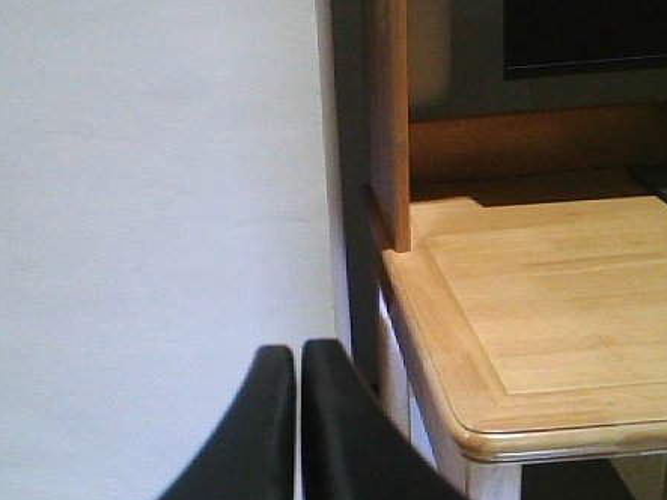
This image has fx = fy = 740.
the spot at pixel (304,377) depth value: 11 cm.
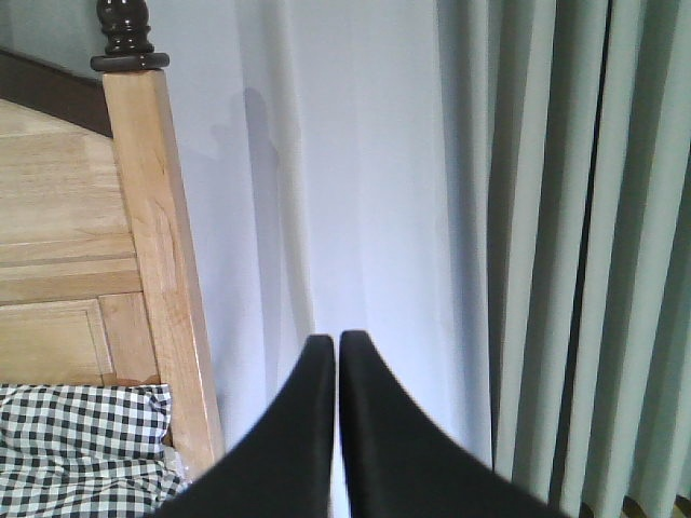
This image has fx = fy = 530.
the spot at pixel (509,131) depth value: 89 cm.
